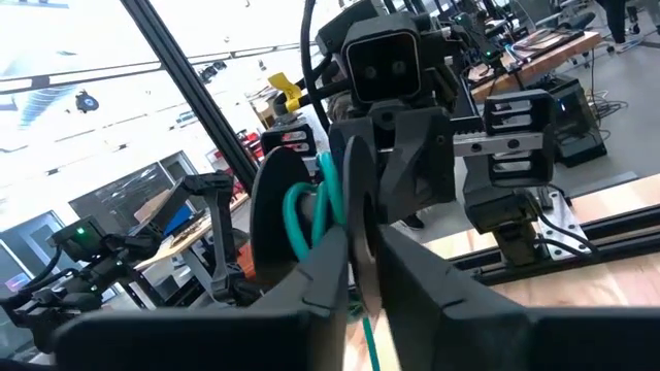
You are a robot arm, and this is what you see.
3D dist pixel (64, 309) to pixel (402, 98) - 0.68 m
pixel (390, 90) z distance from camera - 0.22 m
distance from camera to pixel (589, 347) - 0.03 m
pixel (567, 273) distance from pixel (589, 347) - 0.54 m
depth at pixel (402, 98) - 0.22 m
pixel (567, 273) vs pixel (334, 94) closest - pixel (334, 94)
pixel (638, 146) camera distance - 1.98 m
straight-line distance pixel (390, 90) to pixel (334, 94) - 0.04 m
